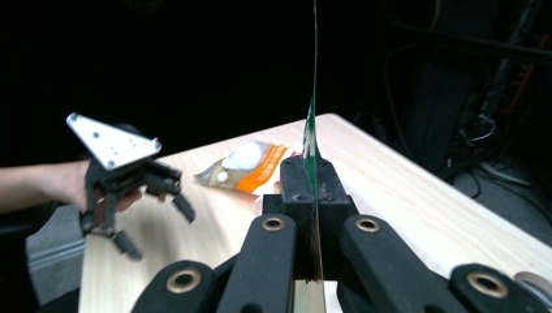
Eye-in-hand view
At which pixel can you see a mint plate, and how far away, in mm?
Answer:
I can't see the mint plate here.
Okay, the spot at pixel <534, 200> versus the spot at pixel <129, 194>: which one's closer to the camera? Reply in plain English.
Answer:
Between the spot at pixel <534, 200> and the spot at pixel <129, 194>, the one more in the foreground is the spot at pixel <129, 194>.
